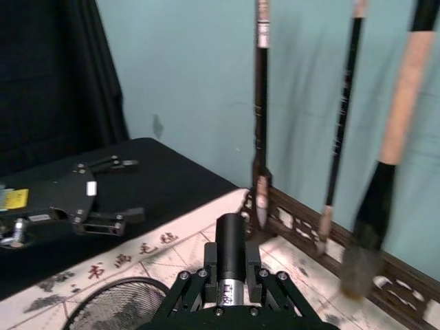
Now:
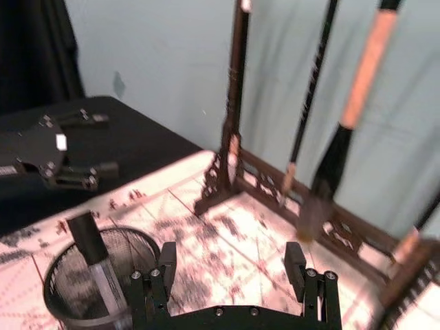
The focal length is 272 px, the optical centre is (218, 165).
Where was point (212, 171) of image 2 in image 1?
[243, 212]
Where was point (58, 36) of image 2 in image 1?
[106, 87]
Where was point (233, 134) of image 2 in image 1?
[259, 174]
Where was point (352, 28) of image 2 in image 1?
[387, 53]
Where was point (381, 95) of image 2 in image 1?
[432, 121]
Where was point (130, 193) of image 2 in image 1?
[162, 236]
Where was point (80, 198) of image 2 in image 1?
[113, 241]
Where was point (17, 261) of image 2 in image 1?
[50, 308]
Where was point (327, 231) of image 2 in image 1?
[379, 285]
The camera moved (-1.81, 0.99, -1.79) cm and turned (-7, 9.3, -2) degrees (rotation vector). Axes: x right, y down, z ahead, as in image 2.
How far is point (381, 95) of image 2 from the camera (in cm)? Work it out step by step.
In image 1: (432, 121)
Lens distortion: small
Corrected for the turn = (432, 121) rotated by (7, -9.3, 2) degrees = (374, 99)
Parallax in x = 374 - 381 = -7 px, too small to triangulate
Estimated depth ≈ 30.7 cm
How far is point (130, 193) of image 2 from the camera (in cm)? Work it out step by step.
In image 1: (162, 236)
Lens distortion: small
Corrected for the turn = (162, 236) rotated by (7, -9.3, 2) degrees = (114, 201)
Parallax in x = 114 - 130 = -16 px
Pixels from centre = 114 - 218 = -104 px
Depth = (focal length * move right - pixels from centre * move ahead) / parallax = (272 * (-1.81) - (-104) * (-1.79)) / (-16) = (-492.32 - 186.16) / (-16) = -678.48 / (-16) = 42.4 cm
